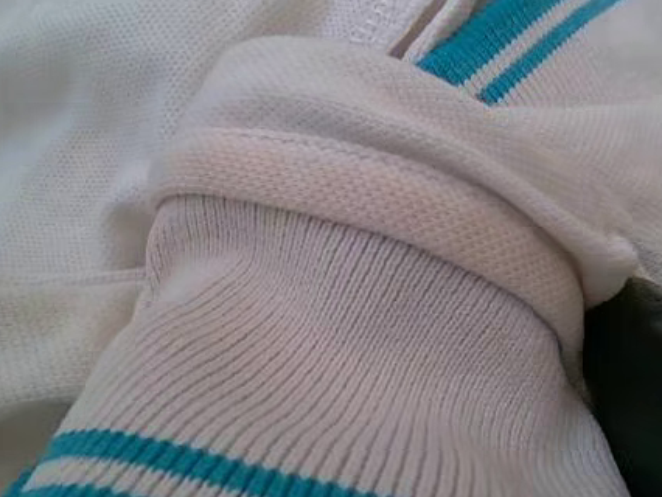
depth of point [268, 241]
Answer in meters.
0.072 m
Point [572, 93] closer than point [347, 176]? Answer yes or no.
No
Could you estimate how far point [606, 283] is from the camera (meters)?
0.076 m
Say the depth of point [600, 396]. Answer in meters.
0.074 m
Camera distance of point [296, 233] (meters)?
0.070 m
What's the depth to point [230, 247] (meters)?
0.074 m
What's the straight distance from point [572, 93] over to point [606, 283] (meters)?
0.033 m
